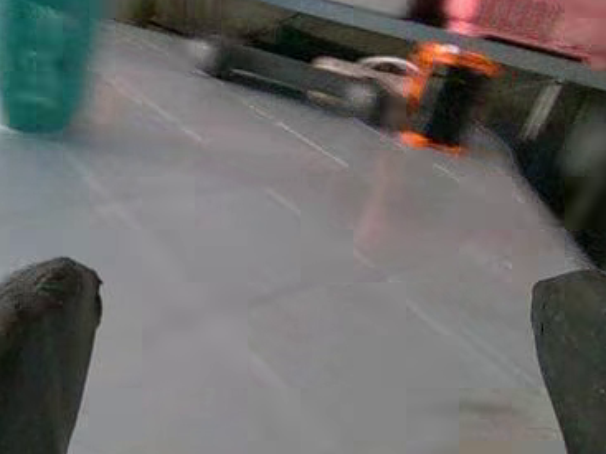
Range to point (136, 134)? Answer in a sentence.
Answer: Seen from the camera, point (136, 134) lies at a depth of 45.5 centimetres.
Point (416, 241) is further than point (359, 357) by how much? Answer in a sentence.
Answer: The distance from the camera to point (416, 241) exceeds that to point (359, 357) by 13.8 centimetres.
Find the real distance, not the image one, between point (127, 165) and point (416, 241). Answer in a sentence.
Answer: Point (127, 165) and point (416, 241) are 18.2 centimetres apart.
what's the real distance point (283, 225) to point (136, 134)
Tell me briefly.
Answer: Straight-line distance, point (283, 225) to point (136, 134): 14.2 centimetres.
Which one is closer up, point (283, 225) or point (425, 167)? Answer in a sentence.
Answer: In this photo, of point (283, 225) and point (425, 167), the one closer to the camera is point (283, 225).
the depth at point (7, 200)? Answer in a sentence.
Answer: The photo places point (7, 200) at a depth of 31.8 centimetres.
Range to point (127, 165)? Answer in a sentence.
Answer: Along the camera's viewing axis, point (127, 165) is 39.9 centimetres out.
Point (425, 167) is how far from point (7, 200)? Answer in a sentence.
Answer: The distance of point (7, 200) from point (425, 167) is about 35.8 centimetres.
